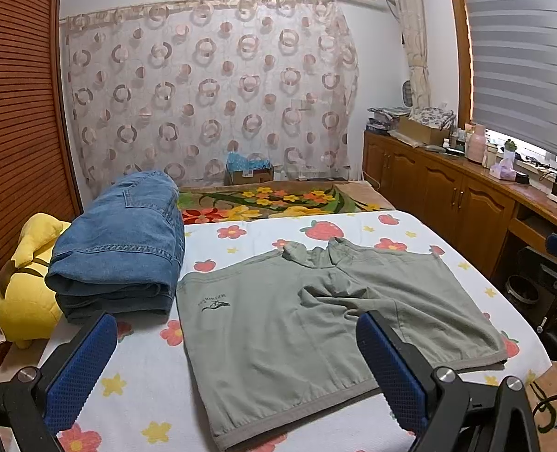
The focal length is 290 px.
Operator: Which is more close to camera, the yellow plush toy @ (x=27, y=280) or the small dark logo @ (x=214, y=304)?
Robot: small dark logo
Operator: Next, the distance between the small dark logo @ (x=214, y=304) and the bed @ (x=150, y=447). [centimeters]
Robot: 19.7
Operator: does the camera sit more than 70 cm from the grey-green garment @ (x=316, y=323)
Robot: No.
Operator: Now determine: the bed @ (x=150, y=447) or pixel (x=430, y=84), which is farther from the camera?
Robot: pixel (x=430, y=84)
